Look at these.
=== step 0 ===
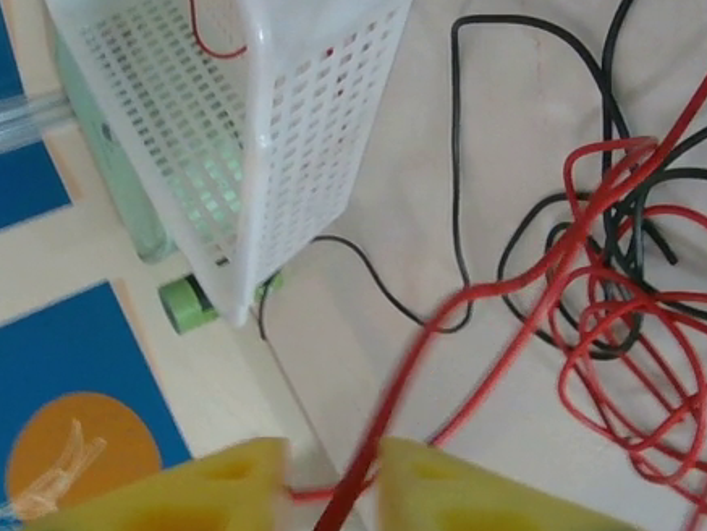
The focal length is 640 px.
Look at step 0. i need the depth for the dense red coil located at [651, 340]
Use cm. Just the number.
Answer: 25.6
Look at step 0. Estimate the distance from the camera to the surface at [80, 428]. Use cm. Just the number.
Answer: 70.9
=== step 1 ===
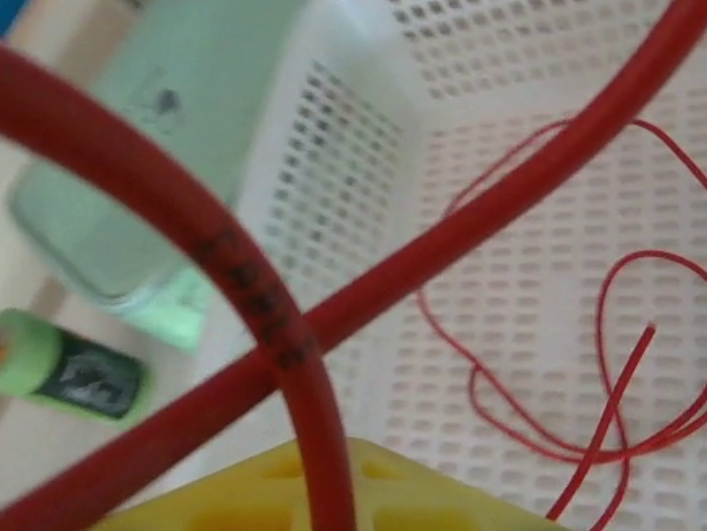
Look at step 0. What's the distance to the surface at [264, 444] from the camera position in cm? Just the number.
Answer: 8.8
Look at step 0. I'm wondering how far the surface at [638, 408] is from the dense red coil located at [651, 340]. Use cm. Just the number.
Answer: 4.0
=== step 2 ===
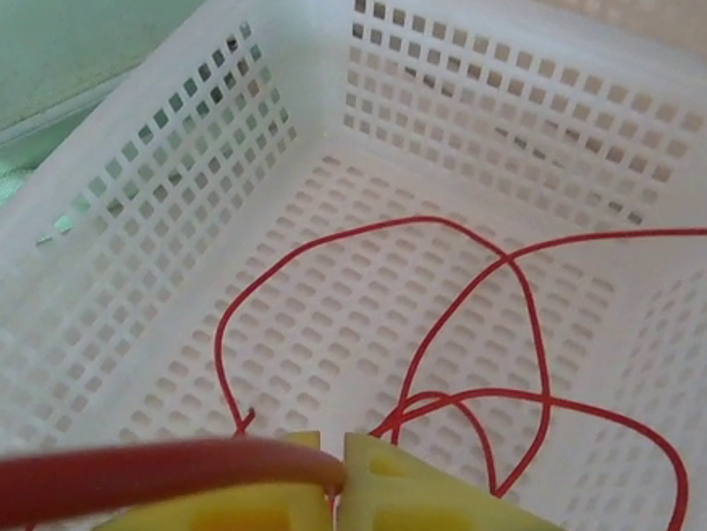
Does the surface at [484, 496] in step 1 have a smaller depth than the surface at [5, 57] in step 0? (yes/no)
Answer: Yes.
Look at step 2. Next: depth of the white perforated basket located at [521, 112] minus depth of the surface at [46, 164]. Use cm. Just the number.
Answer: 6.0
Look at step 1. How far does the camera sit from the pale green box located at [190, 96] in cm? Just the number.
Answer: 41.3
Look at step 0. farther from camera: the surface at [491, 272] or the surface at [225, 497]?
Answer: surface at [491, 272]
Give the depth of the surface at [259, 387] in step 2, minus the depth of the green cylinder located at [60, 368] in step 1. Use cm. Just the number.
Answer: -7.8
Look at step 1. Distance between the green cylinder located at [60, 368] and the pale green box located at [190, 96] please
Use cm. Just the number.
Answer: 19.1
